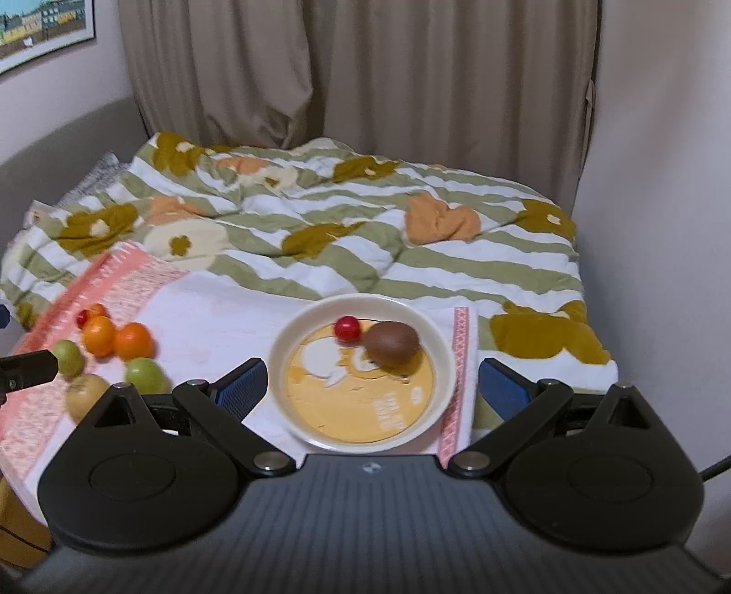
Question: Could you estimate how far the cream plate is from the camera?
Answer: Around 36.7 centimeters

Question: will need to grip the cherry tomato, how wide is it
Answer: Around 3.2 centimeters

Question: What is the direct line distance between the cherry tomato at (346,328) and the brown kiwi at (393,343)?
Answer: Around 6.2 centimeters

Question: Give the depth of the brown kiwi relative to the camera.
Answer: Around 35.2 centimeters

